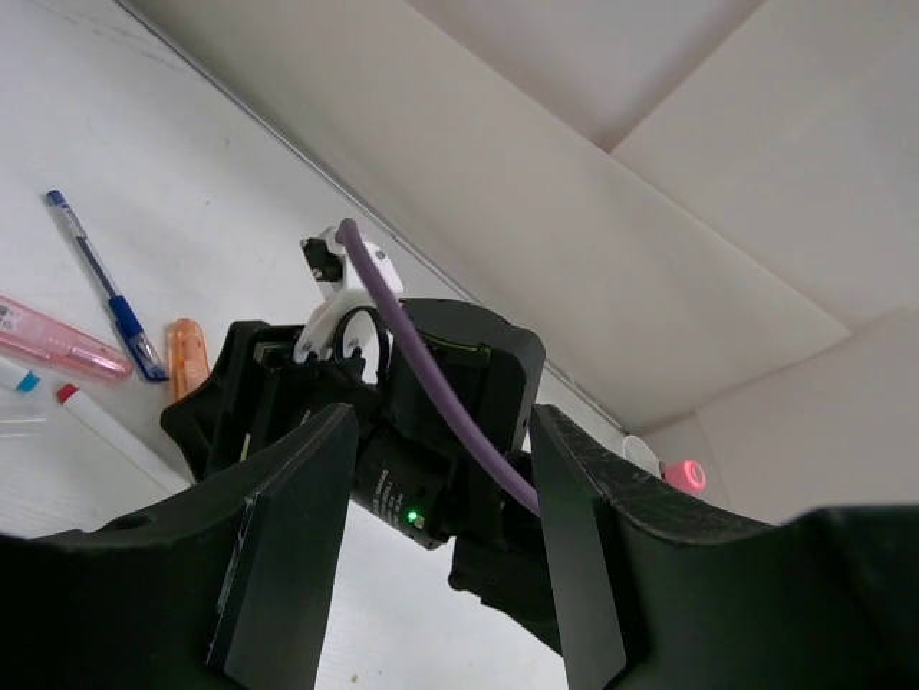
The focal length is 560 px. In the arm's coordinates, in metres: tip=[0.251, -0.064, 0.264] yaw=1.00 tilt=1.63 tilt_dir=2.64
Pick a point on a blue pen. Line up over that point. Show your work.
Blue pen: at (138, 344)
Spot straight below the gripper: (58, 632)
Gap right in the picture ~ -0.033 m, ignoring height (the point only appears right of the landing spot because of the viewpoint)
Gap up in the picture ~ 0.171 m
Picture right, in the arm's axes = (cos(yaw), sin(yaw)) = (cos(1.00), sin(1.00)) = (0.540, 0.841)
Picture up, in the arm's axes = (-sin(yaw), cos(yaw)) = (-0.841, 0.540)
Move = gap right * picture right + gap up * picture up = -0.033 * (0.540, 0.841) + 0.171 * (-0.841, 0.540) = (-0.162, 0.065) m
New position = tip + move = (0.251, -0.064) + (-0.162, 0.065) = (0.089, 0.001) m
Length of the move = sqrt((-0.162)**2 + 0.065**2) = 0.175 m
Lined up before moving (within 0.02 m)? 0.175 >= 0.02, so no
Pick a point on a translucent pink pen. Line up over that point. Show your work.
Translucent pink pen: at (30, 334)
Spot straight below the gripper: (58, 632)
Gap right in the picture ~ -0.085 m
Gap up in the picture ~ 0.137 m
Picture right, in the arm's axes = (cos(yaw), sin(yaw)) = (cos(1.00), sin(1.00)) = (0.540, 0.841)
Picture up, in the arm's axes = (-sin(yaw), cos(yaw)) = (-0.841, 0.540)
Move = gap right * picture right + gap up * picture up = -0.085 * (0.540, 0.841) + 0.137 * (-0.841, 0.540) = (-0.161, 0.002) m
New position = tip + move = (0.251, -0.064) + (-0.161, 0.002) = (0.090, -0.062) m
Length of the move = sqrt((-0.161)**2 + 0.002**2) = 0.161 m
Lined up before moving (within 0.02 m)? 0.161 >= 0.02, so no
